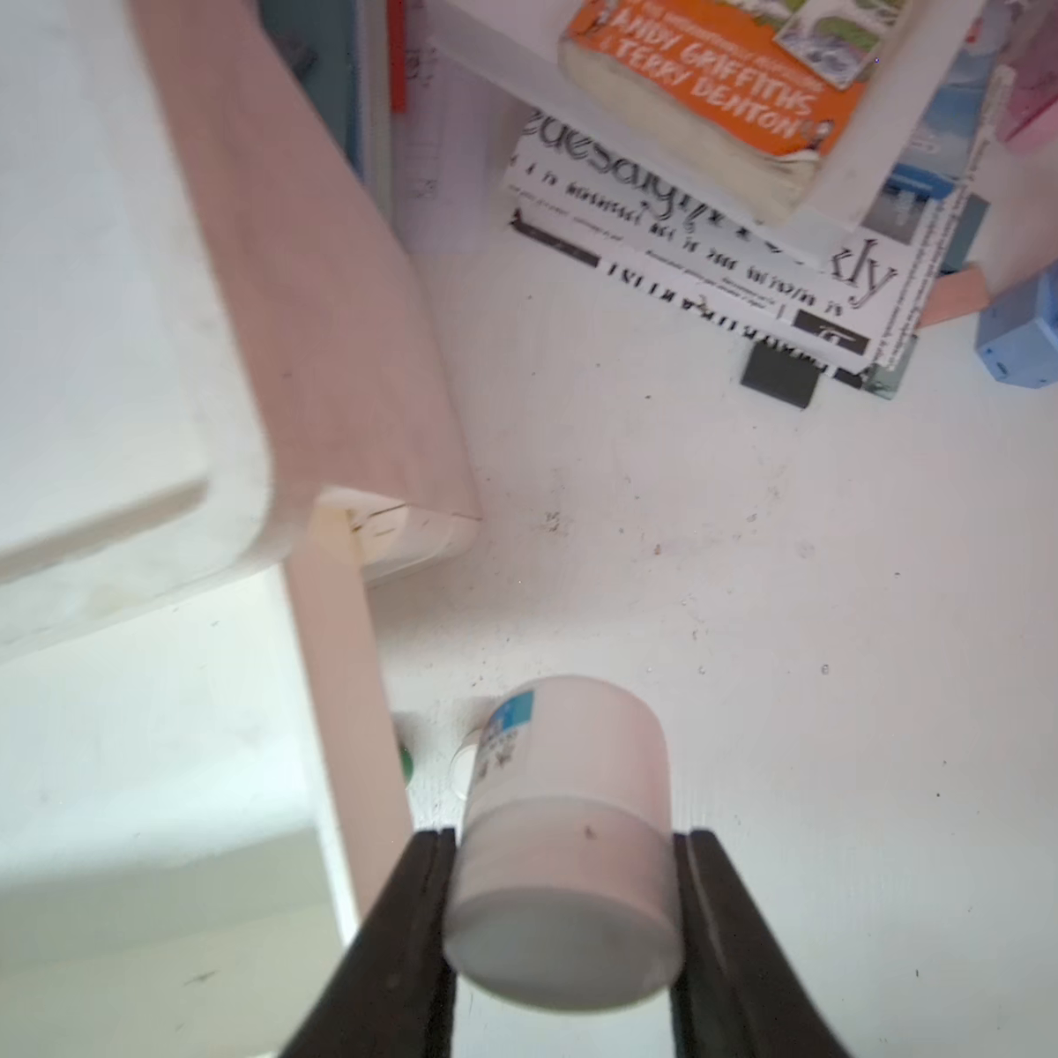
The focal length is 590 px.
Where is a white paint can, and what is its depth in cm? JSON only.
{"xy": [563, 935], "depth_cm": 7.2}
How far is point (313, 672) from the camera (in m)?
0.16
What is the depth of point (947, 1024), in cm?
37.0
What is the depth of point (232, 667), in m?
0.22
